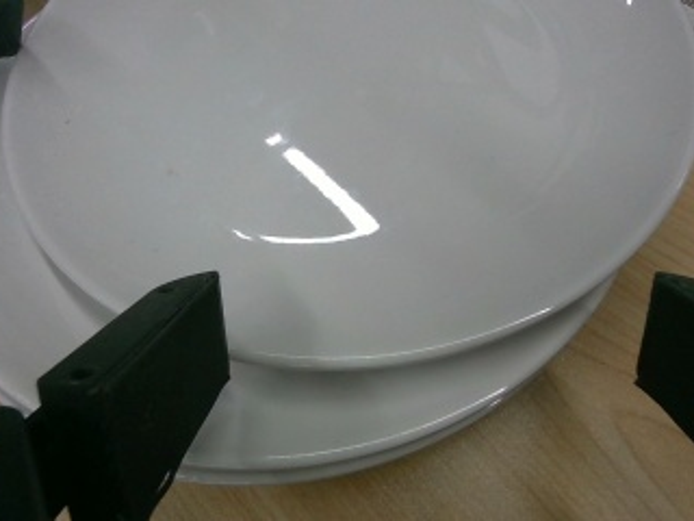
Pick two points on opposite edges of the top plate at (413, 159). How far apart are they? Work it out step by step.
True span ~ 14.5 cm
Edges: (14, 184), (682, 184)
Span in pixels = 682 - 14 = 668 px
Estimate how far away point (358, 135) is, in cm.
14.4
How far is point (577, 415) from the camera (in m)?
0.12
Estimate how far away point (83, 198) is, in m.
0.11
